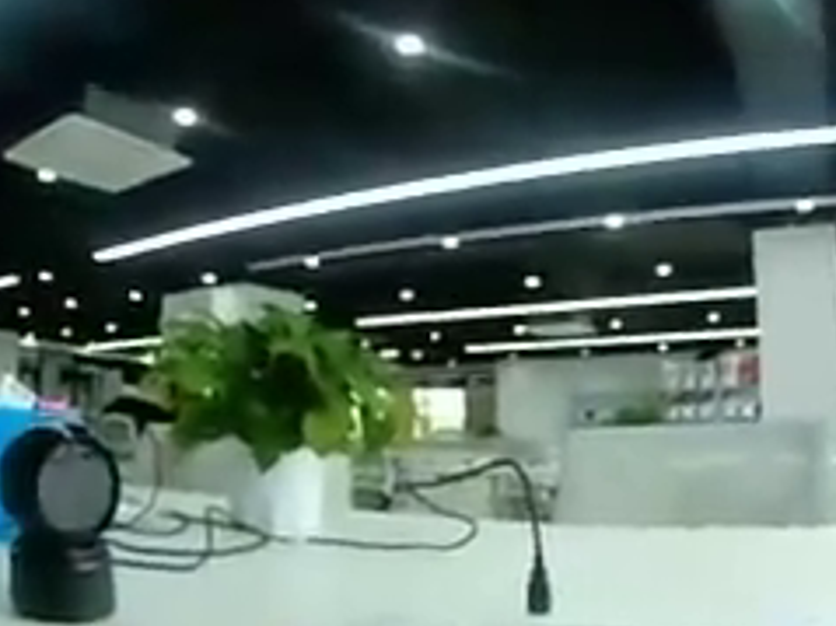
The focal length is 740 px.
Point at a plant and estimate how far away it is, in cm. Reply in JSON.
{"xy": [281, 382], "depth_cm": 91.7}
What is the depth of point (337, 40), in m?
3.29
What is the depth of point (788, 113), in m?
3.81
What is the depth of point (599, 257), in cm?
554.2
